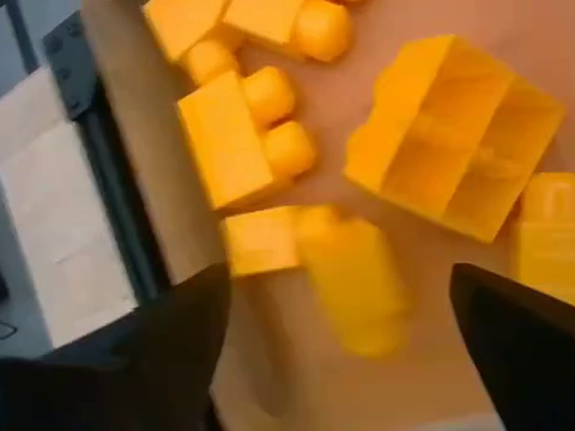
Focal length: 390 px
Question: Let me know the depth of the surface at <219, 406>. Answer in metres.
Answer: 0.169

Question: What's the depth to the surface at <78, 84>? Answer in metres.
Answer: 0.246

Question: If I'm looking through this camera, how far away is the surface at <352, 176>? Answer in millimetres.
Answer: 156

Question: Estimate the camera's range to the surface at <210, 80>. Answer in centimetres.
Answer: 20.5

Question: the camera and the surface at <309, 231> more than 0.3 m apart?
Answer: No.

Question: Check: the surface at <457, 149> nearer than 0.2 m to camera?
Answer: Yes.

